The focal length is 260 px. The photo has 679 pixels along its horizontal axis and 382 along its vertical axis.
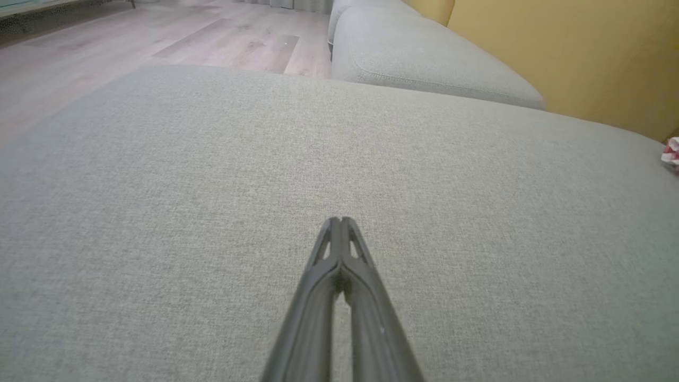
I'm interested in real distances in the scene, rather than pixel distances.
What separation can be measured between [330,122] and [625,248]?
0.307 m

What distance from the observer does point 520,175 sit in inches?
10.40

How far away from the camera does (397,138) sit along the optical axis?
11.22 inches

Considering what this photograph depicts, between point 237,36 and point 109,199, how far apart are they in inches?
86.38

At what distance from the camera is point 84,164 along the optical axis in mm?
209

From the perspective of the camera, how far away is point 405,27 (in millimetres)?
956

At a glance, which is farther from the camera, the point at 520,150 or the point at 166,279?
the point at 520,150

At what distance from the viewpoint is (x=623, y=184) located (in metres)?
0.287

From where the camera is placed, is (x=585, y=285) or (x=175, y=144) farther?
(x=175, y=144)

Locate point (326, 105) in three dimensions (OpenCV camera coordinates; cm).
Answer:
(-1.6, -12.2, 32.6)

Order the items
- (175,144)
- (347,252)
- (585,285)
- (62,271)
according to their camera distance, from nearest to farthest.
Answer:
(347,252) < (62,271) < (585,285) < (175,144)

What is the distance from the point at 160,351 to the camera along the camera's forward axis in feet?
0.435

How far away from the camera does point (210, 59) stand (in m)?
1.477

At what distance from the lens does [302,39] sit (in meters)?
2.080

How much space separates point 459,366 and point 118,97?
433 millimetres

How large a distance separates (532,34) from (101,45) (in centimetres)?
217.4

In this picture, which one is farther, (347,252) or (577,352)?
(577,352)

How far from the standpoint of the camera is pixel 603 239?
221 millimetres

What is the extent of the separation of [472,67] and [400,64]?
0.714ft

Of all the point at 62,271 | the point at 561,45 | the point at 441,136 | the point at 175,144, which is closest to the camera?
the point at 62,271

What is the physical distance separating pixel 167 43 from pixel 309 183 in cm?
201.7

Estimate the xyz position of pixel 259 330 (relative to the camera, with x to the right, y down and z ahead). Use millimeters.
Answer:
(-45, 72, 145)

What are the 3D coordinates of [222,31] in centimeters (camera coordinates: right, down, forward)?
(-90.7, -133.3, 197.0)
